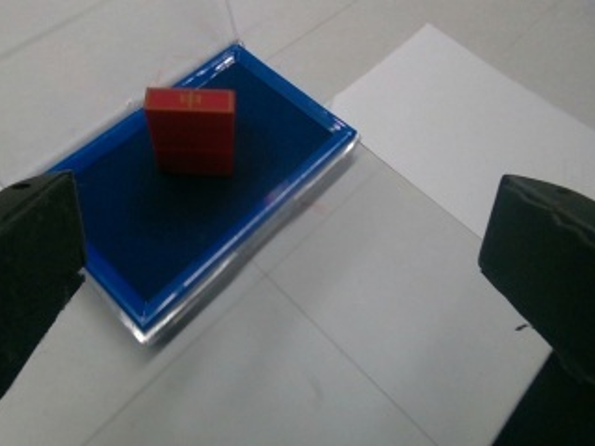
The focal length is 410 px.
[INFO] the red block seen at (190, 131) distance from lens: 15.4 centimeters
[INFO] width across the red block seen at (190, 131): 3.3 centimeters
